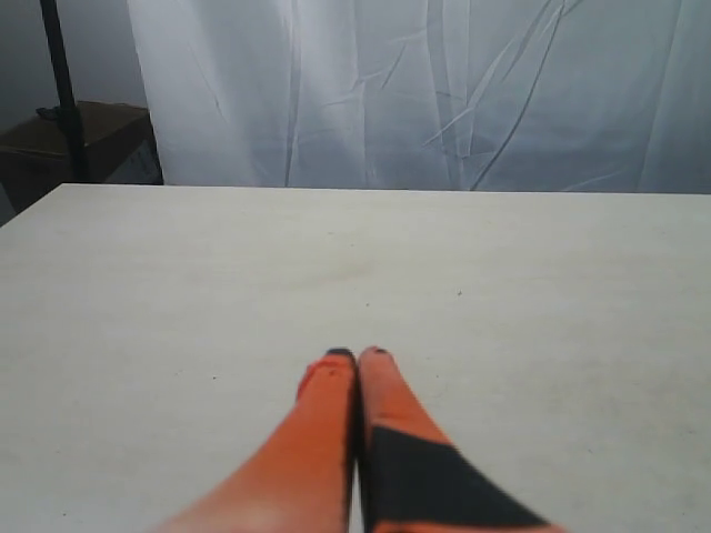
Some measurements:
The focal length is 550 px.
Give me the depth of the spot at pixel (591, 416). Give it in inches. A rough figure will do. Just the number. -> 14
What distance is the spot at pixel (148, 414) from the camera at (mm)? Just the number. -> 359
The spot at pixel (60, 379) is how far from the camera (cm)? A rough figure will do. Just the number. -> 39
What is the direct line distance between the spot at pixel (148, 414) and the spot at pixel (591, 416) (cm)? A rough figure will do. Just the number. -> 29
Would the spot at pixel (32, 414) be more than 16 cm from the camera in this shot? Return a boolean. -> true
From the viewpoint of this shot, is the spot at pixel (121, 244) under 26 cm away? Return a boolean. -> false
